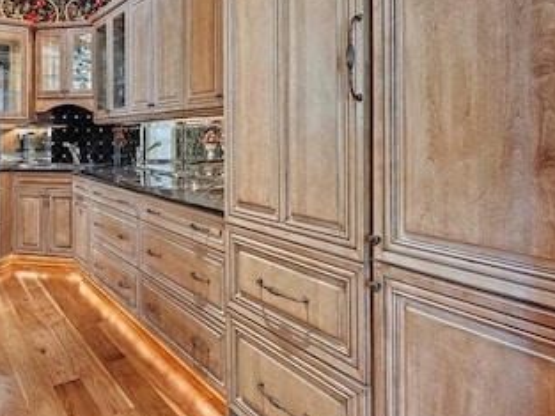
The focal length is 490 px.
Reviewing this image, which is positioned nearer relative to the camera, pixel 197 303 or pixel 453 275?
pixel 453 275

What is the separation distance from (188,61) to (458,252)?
207 cm

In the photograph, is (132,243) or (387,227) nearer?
(387,227)

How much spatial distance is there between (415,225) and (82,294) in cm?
298

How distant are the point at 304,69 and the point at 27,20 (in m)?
3.77

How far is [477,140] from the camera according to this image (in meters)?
1.19

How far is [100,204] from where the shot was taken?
11.3 ft

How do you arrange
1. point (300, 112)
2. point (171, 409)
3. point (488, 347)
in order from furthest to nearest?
point (171, 409) → point (300, 112) → point (488, 347)

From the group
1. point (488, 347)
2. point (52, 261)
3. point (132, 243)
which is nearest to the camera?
point (488, 347)

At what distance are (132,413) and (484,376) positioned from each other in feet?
5.03

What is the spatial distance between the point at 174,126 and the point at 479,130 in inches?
113

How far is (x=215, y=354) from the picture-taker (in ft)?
7.60

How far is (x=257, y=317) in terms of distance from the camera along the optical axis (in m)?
1.87

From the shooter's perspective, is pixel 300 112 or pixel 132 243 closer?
pixel 300 112

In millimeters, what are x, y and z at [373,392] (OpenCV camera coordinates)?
(248, 500, 1512)

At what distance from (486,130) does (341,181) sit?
17.3 inches

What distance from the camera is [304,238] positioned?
5.39ft

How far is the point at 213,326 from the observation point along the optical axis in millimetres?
2329

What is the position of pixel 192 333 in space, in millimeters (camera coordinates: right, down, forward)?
(-433, 608, 2475)

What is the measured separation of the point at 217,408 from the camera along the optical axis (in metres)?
2.31

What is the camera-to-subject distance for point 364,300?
1.49 m

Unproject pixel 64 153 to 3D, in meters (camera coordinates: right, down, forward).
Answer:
(-2.15, -0.55, 4.63)

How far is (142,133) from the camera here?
13.8 ft
